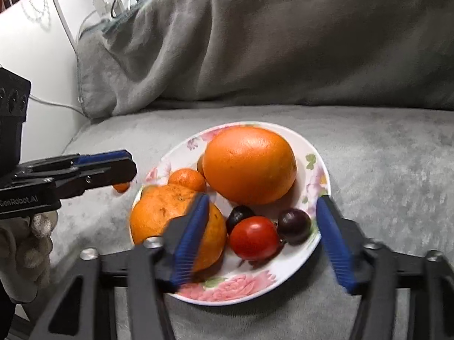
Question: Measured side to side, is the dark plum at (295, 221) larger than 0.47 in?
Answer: yes

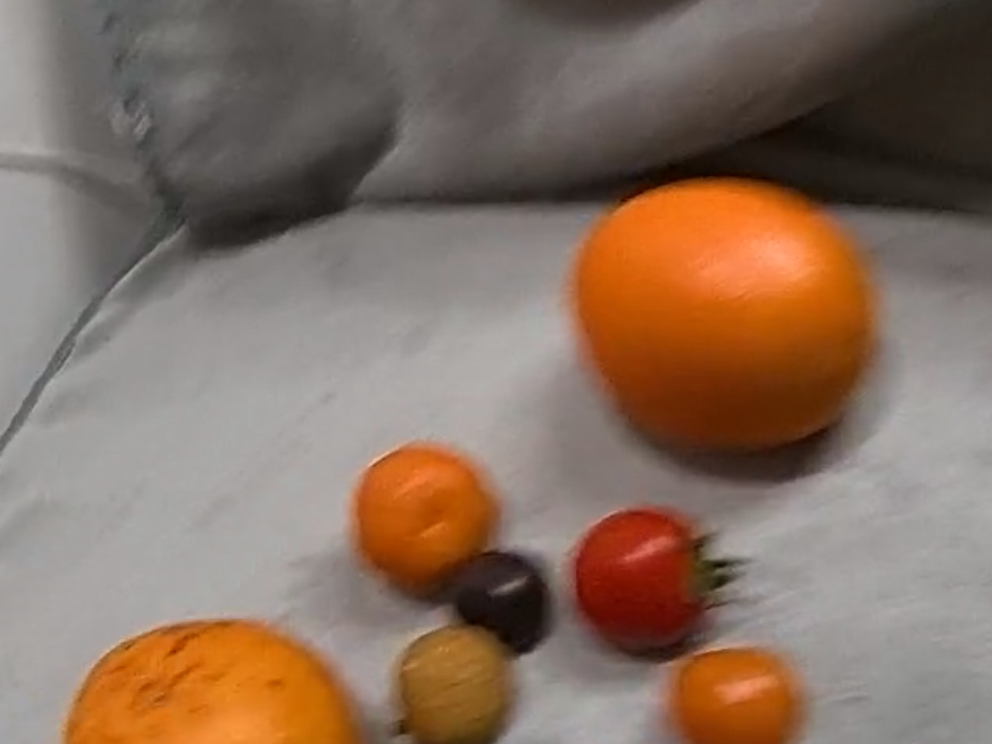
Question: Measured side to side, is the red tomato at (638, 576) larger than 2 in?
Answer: no

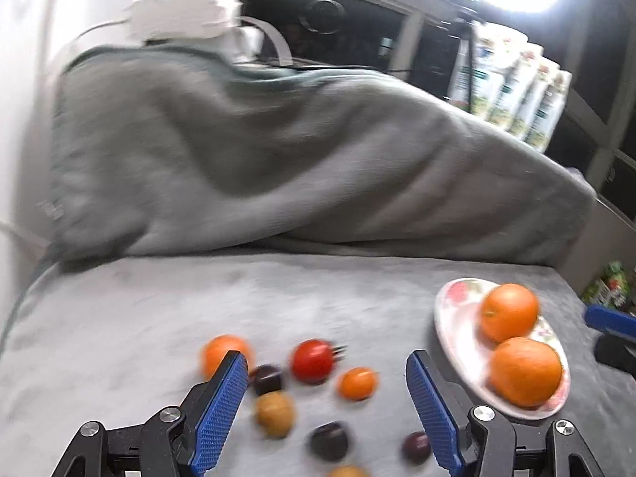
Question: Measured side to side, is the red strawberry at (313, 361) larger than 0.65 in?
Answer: yes

